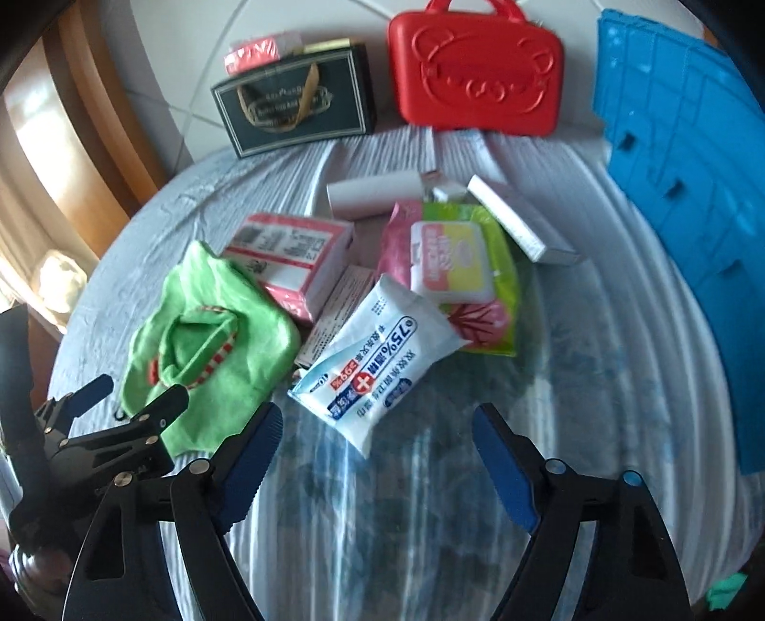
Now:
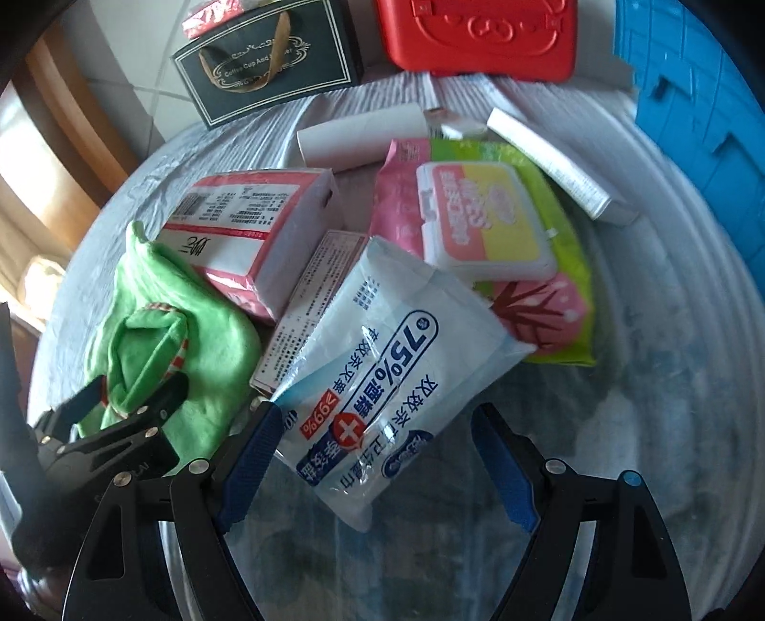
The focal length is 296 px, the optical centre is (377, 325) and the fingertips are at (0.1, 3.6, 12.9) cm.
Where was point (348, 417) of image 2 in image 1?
[363, 375]
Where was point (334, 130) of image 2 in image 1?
[354, 188]
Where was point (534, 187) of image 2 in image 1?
[492, 240]
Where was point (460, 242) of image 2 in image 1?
[433, 279]
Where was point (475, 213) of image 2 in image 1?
[445, 260]
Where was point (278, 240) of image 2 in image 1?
[320, 271]
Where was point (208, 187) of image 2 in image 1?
[261, 223]
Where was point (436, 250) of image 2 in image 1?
[418, 283]
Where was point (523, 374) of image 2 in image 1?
[473, 365]
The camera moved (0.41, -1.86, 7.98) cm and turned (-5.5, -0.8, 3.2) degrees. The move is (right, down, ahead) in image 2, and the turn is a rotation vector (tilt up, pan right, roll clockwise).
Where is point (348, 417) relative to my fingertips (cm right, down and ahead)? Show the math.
Match in image 1: (363, 375)
Lens distortion: small
Corrected for the turn = (363, 375) rotated by (5.5, 0.8, -3.2) degrees = (369, 347)
Disparity in y = 347 - 417 = -70 px
Pixels from centre = 347 - 325 = 22 px
Depth = (focal length · move down - pixels from centre · move ahead) / disparity = (296 · (-1.86) - 22 · 7.98) / (-70) = (-550.56 - 175.56) / (-70) = -726.12 / (-70) = 10.4 cm
Right of the camera ≈ -1.1 cm
Down from the camera ≈ 3.4 cm
From the fingertips = (right, down, depth) - fingertips = (-1.1, 3.4, 10.4) - (0.1, 3.6, 12.9) = (-1.2, -0.2, -2.5) cm
If I closed now, would that point be between the fingertips? yes
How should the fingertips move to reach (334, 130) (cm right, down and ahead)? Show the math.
Match in image 1: (354, 188)
Lens distortion: too large to triangulate
Estimated depth ≈ 19.4 cm
Right of the camera ≈ -3.4 cm
Down from the camera ≈ -15.4 cm
From the fingertips = (right, down, depth) - fingertips = (-3.4, -15.4, 19.4) - (0.1, 3.6, 12.9) = (-3.5, -19.0, 6.5) cm
If I closed now, would that point be between the fingertips? no
